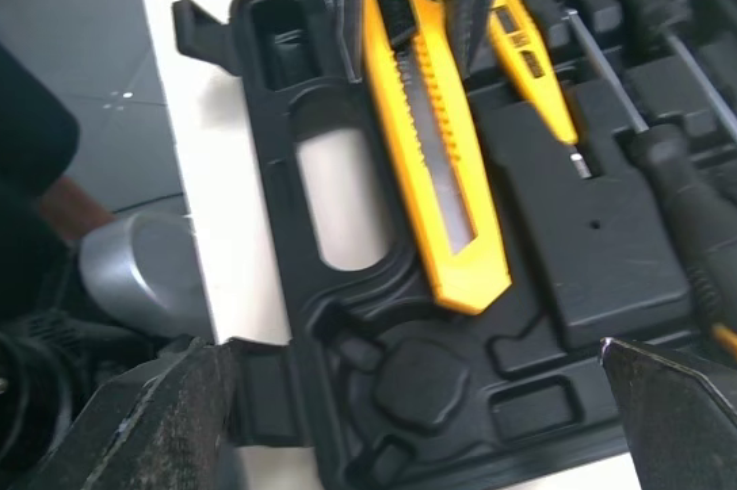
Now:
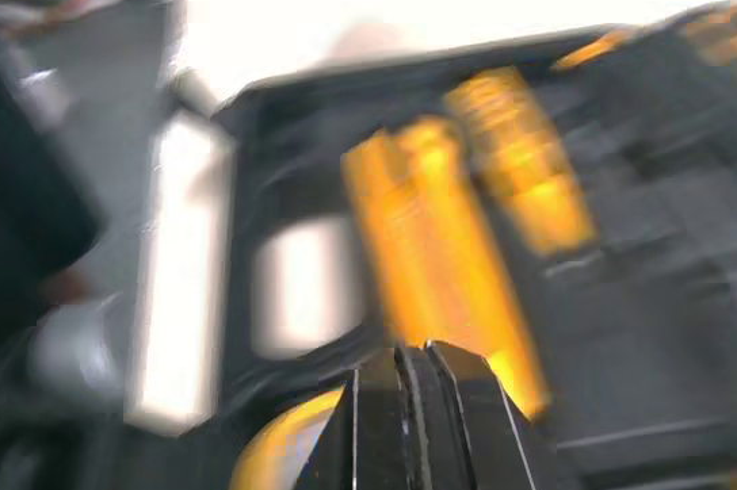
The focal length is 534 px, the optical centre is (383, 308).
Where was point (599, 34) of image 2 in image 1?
out of view
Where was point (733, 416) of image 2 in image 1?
[696, 291]
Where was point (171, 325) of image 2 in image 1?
[228, 261]
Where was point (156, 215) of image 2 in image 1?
[182, 156]
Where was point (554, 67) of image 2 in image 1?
out of view
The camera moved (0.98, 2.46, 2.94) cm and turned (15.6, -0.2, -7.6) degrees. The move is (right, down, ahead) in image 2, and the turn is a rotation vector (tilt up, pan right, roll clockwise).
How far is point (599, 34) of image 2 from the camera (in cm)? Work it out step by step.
Same point in image 1: out of view, so can't triangulate
Depth ≈ 23.7 cm
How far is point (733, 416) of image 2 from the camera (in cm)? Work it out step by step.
Same point in image 1: (696, 291)
Lens distortion: small
With the camera's turn undone = (696, 291) rotated by (-15.6, 0.2, 7.6) degrees = (701, 483)
Disparity in y = 483 − 416 = 67 px
Pixels from centre = 483 − 308 = 175 px
Depth = (focal length × move down − pixels from centre × move ahead) ÷ disparity = (534 × 2.46 − 175 × 2.94) ÷ 67 = (1313.64 − 514.5) ÷ 67 = 799.14 ÷ 67 = 11.9 cm
